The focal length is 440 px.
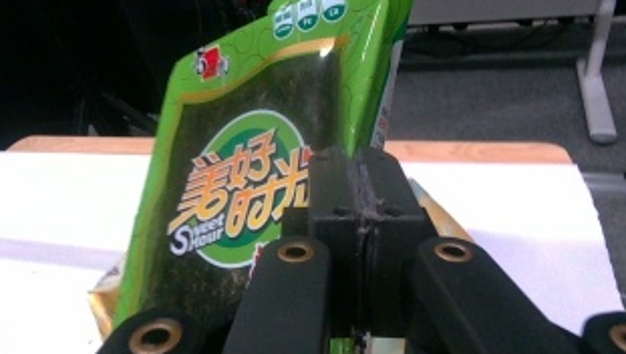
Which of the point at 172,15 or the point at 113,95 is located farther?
the point at 113,95

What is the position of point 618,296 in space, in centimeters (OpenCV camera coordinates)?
(21.3, 8.3, 30.8)

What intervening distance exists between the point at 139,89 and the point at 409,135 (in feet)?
3.188

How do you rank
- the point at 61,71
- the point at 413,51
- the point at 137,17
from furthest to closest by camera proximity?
the point at 413,51, the point at 61,71, the point at 137,17

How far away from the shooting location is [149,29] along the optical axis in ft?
4.506

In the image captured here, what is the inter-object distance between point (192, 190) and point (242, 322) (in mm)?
103

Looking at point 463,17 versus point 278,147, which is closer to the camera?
point 278,147

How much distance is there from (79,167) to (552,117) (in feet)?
4.602

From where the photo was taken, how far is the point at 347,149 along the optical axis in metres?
0.109

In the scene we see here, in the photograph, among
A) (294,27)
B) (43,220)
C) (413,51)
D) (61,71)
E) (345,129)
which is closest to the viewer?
(345,129)

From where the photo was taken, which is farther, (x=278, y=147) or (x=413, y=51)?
(x=413, y=51)

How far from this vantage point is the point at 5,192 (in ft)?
1.821

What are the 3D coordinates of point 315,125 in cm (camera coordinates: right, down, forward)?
(0.0, -1.4, 12.0)

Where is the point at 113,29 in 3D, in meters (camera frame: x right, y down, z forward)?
(-0.635, -0.472, 1.361)

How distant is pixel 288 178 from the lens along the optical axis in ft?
0.391

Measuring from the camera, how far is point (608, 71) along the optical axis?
1572 millimetres

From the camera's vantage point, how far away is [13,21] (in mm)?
1296

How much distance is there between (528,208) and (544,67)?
5.008 ft

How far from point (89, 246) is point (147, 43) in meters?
1.164

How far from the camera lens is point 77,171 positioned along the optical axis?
0.559 metres

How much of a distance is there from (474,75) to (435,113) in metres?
0.298

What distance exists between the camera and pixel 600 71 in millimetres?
1578

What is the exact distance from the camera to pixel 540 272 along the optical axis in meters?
0.335
